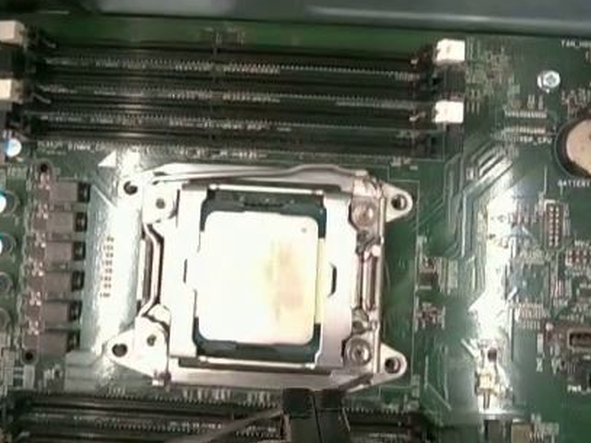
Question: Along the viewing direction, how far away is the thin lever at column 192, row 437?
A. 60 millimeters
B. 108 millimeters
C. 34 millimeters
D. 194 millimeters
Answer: D

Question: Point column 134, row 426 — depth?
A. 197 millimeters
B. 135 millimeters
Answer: A

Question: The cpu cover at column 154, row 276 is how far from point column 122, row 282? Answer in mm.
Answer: 13 millimeters

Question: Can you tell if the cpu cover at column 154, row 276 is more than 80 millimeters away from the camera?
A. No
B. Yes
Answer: B

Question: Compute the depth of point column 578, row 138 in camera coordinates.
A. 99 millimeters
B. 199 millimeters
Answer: B

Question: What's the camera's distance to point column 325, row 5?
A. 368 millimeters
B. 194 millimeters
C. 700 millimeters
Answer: B

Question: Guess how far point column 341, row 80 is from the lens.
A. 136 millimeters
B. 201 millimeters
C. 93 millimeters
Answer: B

